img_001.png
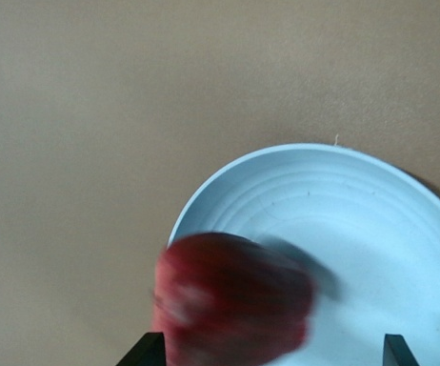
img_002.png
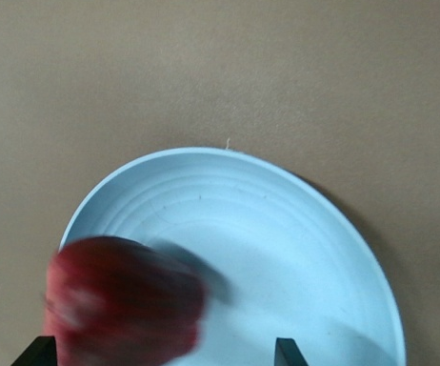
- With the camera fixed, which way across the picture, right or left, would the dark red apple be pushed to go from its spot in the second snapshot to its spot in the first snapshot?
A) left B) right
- B
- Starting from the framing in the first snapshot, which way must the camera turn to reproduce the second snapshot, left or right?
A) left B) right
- B
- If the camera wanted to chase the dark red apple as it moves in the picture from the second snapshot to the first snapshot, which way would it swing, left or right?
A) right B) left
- A
